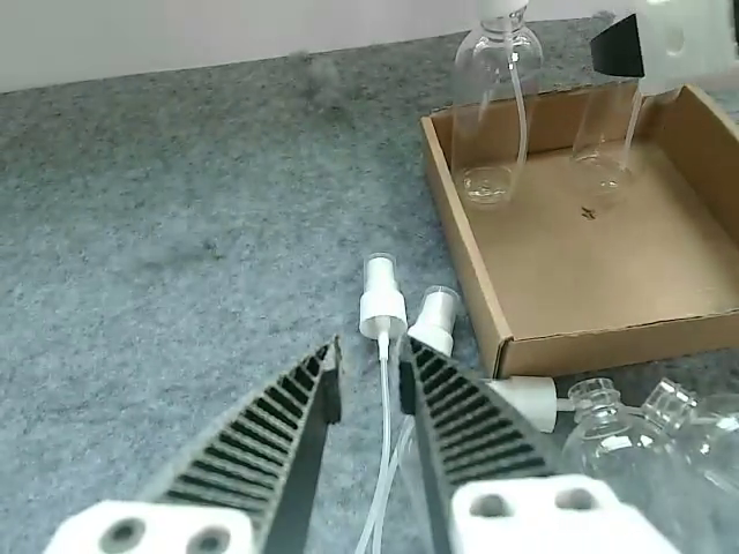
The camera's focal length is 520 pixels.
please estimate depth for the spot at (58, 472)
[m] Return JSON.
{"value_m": 0.231}
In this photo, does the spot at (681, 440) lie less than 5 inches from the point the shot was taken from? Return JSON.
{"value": false}
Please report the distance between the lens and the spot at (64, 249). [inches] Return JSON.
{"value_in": 12.3}
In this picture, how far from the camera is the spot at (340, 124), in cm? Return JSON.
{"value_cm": 36.1}
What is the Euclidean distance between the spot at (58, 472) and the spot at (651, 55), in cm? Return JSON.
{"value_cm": 29.5}
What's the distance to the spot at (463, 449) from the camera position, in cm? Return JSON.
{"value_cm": 9.2}
